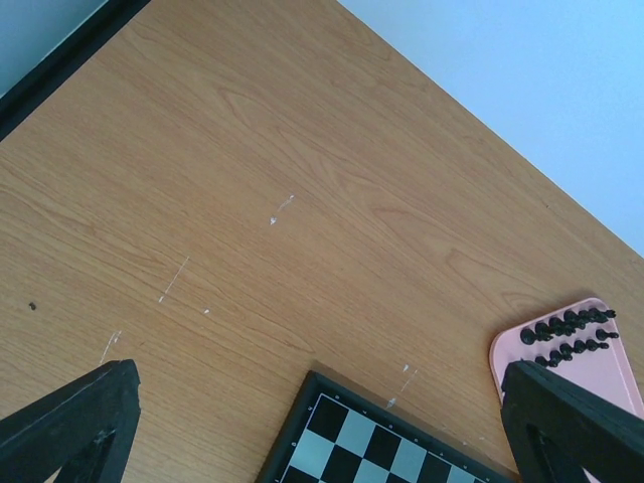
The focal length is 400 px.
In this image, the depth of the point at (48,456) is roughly 0.065m.
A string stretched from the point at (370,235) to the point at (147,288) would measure 0.228m.
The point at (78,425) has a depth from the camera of 0.072m.
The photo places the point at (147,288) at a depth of 0.337m.
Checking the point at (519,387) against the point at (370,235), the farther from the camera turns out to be the point at (370,235).
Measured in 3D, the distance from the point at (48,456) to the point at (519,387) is 0.092m.
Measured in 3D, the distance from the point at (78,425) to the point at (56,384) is 0.286m.
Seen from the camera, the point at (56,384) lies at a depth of 0.300m.
